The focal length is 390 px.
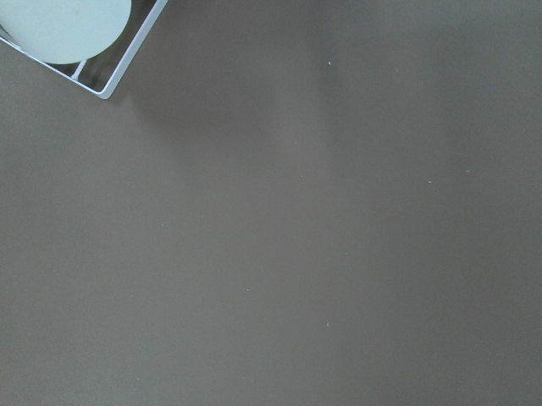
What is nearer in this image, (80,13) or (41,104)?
(80,13)

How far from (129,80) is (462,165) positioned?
29.2 centimetres

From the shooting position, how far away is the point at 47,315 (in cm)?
31.5

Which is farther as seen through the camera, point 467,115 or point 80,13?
point 467,115

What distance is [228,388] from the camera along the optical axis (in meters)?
0.325

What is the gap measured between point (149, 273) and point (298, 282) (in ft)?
0.403

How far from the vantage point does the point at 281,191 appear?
0.331 m

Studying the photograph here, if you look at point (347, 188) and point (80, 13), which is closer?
point (80, 13)

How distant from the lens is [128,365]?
1.046 feet

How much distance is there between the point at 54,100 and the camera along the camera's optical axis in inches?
12.50

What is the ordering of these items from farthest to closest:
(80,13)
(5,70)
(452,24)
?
1. (452,24)
2. (5,70)
3. (80,13)

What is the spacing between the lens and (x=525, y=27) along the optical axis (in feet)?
1.147

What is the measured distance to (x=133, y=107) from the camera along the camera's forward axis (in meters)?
0.322

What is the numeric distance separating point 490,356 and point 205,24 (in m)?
0.375

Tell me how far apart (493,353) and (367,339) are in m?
0.113

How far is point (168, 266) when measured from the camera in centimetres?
32.2

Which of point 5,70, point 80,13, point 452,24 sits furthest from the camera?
point 452,24

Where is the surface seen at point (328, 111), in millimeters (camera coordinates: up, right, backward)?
(80, 48, -335)

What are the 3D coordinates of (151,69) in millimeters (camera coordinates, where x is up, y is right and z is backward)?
(112, -99, -324)

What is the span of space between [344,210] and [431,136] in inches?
3.94

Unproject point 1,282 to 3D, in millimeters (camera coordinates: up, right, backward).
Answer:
(-62, -215, -312)

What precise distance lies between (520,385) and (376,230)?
189 mm

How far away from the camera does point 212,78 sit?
0.328 meters
